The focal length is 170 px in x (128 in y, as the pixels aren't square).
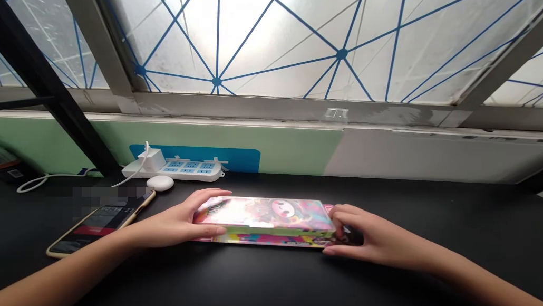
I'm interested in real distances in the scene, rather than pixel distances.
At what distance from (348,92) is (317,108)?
0.258 ft

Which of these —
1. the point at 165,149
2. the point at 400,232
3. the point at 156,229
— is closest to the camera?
the point at 156,229

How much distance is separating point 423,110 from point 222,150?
0.517m

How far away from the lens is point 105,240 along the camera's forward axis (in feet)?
0.522

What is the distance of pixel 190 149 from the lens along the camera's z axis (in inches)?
16.63

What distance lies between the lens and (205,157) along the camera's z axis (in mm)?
438

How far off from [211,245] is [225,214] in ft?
0.211

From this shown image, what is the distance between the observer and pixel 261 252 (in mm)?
240

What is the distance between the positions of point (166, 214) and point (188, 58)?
0.412 meters

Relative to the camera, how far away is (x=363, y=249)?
0.228 metres

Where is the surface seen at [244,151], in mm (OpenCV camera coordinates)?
(-75, -2, 440)

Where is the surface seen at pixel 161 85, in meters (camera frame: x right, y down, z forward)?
(-0.262, -0.212, 0.383)

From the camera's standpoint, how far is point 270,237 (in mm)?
258

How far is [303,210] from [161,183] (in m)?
0.308

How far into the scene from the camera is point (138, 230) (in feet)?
0.571

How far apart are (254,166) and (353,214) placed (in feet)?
0.906

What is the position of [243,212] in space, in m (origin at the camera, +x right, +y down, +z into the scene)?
(-0.049, 0.135, 0.266)

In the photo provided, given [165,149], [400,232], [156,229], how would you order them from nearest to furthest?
[156,229] < [400,232] < [165,149]

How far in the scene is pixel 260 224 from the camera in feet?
0.815

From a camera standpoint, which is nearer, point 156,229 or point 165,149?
point 156,229

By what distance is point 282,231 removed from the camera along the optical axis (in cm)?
25.8
